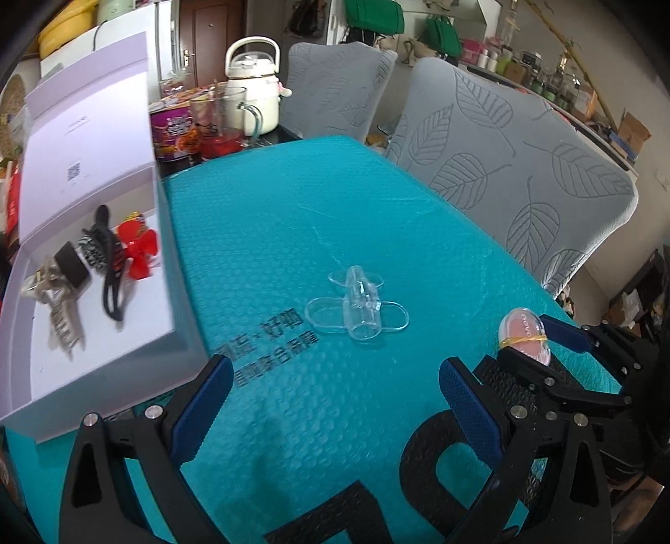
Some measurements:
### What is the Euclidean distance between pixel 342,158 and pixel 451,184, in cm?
approximately 19.3cm

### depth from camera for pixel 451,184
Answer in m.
approximately 0.375m

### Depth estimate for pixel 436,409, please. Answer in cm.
approximately 14.9cm

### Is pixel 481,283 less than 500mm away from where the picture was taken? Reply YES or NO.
YES

